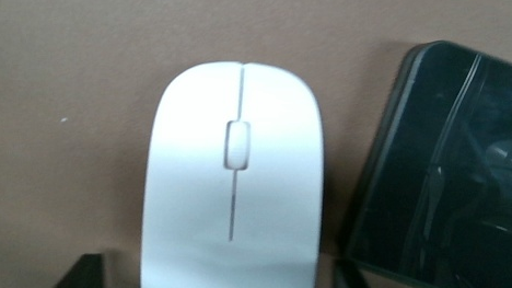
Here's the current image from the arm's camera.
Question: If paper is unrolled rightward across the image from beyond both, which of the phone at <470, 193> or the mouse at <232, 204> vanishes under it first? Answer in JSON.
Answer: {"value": "the mouse"}

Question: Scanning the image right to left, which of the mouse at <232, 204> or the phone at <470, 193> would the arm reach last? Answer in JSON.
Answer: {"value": "the mouse"}

